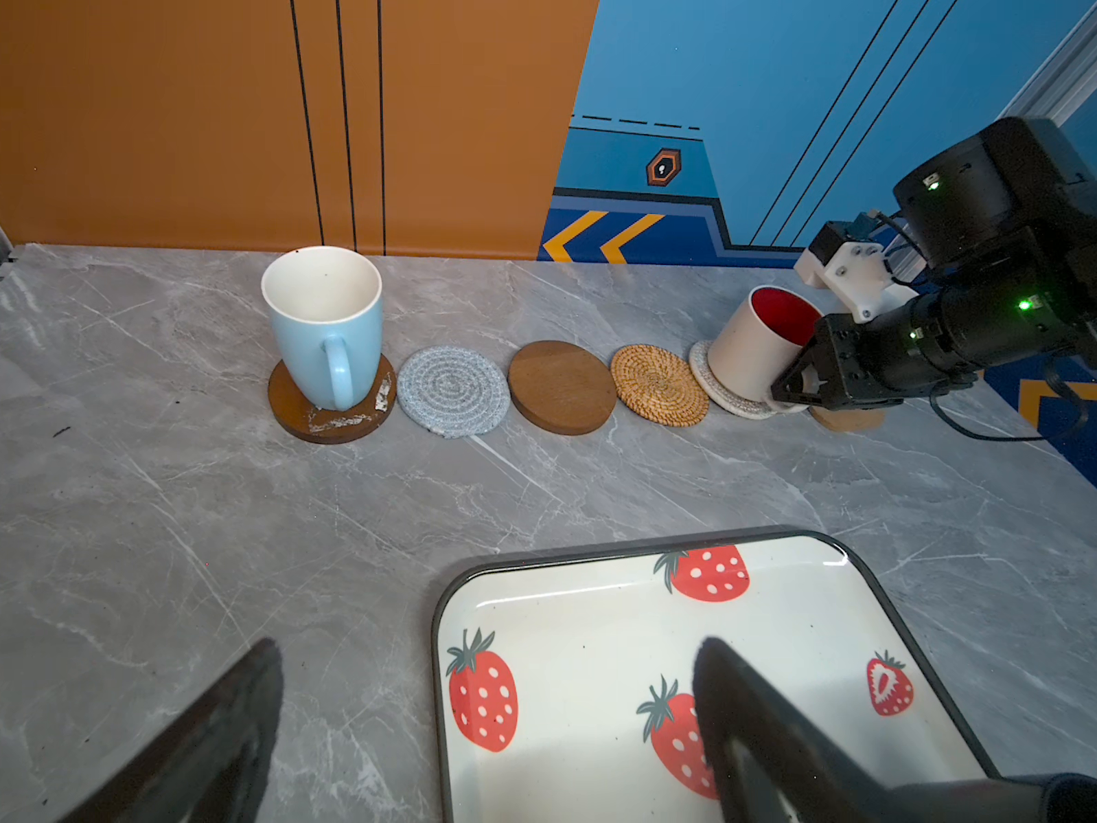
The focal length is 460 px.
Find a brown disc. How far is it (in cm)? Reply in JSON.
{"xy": [563, 391], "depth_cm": 45.1}
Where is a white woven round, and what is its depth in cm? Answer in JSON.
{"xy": [454, 395], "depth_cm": 43.2}
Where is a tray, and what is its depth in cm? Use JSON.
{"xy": [568, 641], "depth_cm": 31.8}
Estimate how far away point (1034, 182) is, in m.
0.257
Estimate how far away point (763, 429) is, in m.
0.476
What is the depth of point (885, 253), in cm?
38.2
